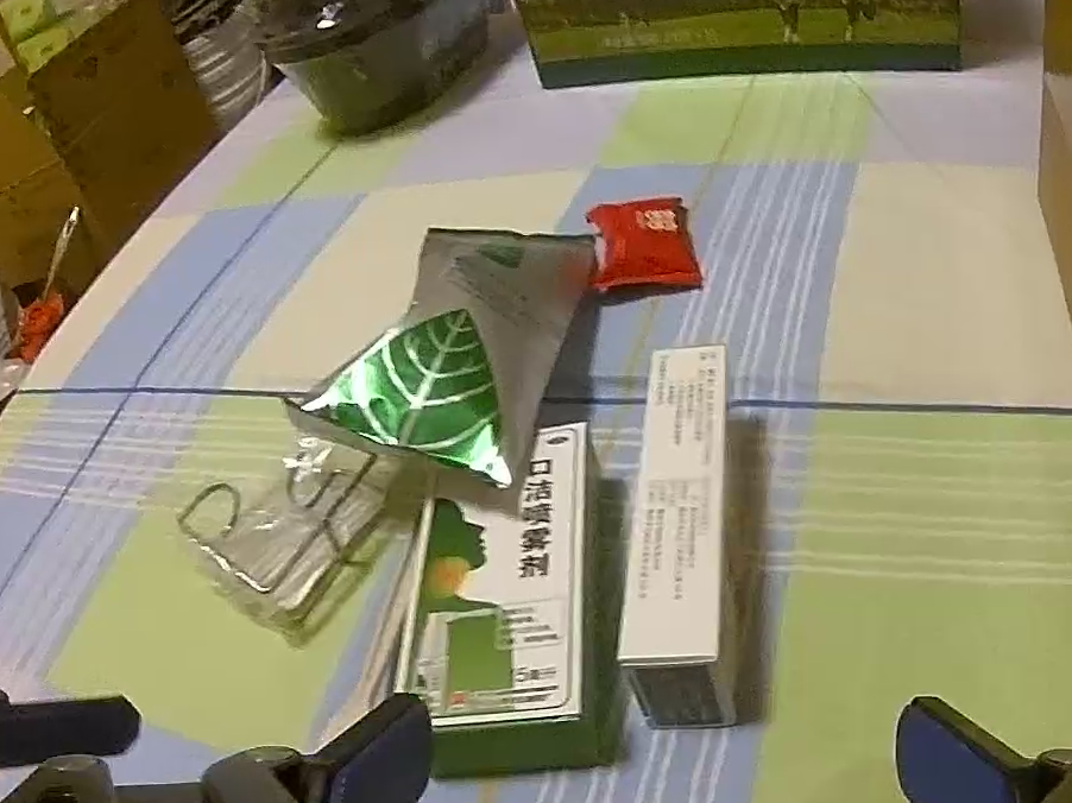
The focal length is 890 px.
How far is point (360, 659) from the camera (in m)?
0.289
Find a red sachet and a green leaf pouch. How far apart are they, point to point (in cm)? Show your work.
Red sachet: at (642, 235), depth ≈ 38.5 cm
Green leaf pouch: at (451, 386), depth ≈ 29.0 cm
Difference across the image ≈ 10.1 cm
Depth difference = 38.5 - 29.0 = 9.5 cm
Straight-line distance = √(difference across the image² + depth difference²) = √(10.1² + 9.5²) = 13.9 cm
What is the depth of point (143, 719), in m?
0.286
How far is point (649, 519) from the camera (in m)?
0.257
